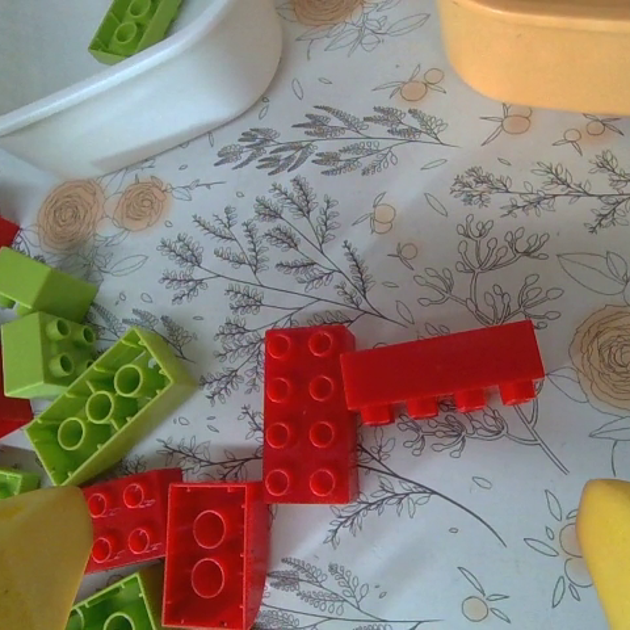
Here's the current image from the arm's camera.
**Question:** To drag the green brick at (x=133, y=21) toward the centre of the photo, which way should it be pulled, right or left?
**Answer:** right

**Question:** Which way, left or right, should a helper shove the green brick at (x=133, y=21), as seen by the camera, so the gap between it and the gripper grows?
**Answer:** left

